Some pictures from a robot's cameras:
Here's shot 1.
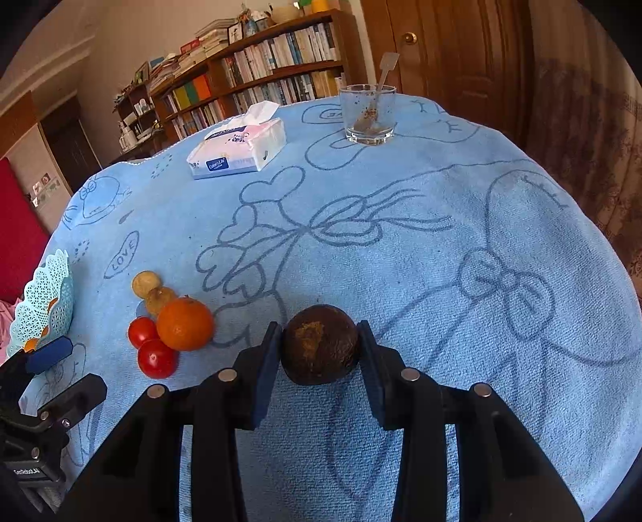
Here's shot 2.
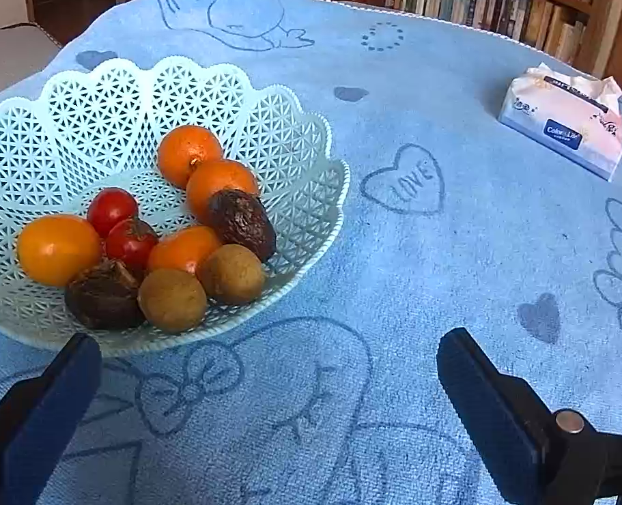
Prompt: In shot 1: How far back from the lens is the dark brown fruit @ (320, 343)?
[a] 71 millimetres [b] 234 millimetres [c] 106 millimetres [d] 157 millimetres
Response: c

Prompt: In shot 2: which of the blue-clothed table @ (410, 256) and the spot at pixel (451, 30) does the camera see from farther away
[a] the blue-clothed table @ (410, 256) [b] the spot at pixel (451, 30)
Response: b

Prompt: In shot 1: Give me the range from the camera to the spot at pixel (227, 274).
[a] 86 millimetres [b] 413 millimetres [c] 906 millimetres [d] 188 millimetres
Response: d

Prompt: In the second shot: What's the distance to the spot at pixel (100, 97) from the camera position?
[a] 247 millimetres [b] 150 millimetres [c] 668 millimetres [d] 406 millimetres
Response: a

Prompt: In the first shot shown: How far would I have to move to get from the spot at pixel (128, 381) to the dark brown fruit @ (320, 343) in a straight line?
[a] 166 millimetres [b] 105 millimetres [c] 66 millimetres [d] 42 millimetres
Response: a

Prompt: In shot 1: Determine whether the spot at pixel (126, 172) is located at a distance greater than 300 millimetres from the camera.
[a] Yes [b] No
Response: a

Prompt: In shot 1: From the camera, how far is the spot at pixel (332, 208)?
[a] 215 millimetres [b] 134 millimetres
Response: a

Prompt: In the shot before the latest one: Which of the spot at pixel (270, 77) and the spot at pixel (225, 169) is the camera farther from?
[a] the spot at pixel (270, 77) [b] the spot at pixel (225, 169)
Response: a

